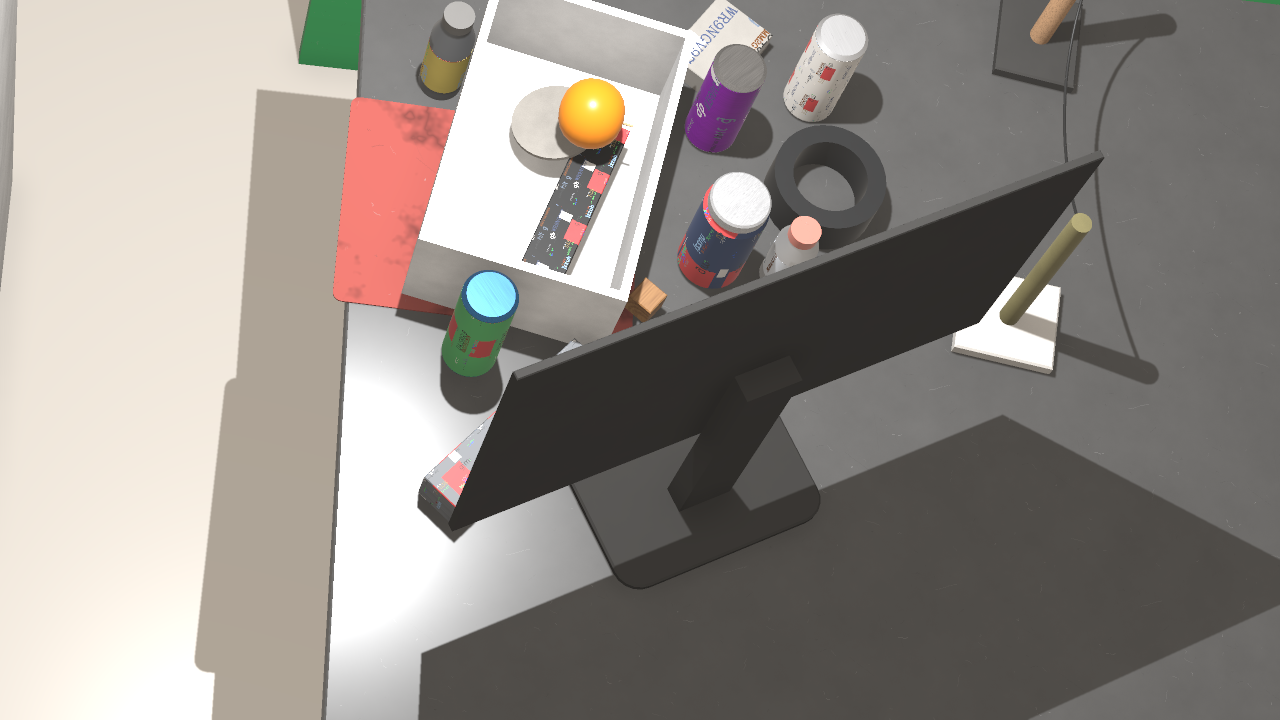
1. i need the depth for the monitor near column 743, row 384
Roughly 249 cm.
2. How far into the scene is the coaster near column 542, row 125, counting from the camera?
Roughly 283 cm.
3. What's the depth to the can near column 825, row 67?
Roughly 284 cm.
